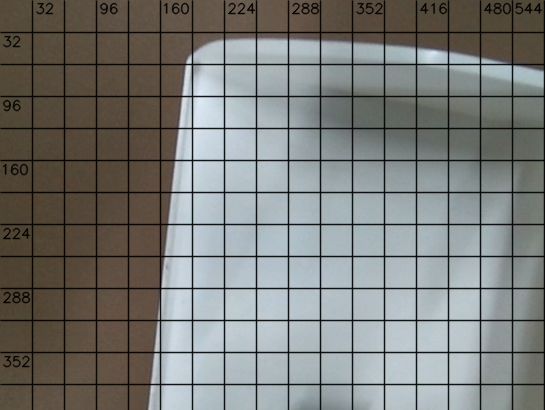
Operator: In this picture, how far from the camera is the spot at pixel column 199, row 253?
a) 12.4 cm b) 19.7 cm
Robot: b
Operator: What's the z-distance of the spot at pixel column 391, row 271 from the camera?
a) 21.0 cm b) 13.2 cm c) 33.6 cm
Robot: a
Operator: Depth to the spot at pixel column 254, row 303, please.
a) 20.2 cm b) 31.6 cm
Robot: a
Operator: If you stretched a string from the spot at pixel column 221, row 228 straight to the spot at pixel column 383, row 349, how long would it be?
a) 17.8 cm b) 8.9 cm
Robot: b
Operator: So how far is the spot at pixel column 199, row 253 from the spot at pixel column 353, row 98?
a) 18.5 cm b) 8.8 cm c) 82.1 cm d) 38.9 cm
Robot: b
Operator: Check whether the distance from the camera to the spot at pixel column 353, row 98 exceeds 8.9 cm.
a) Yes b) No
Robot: a
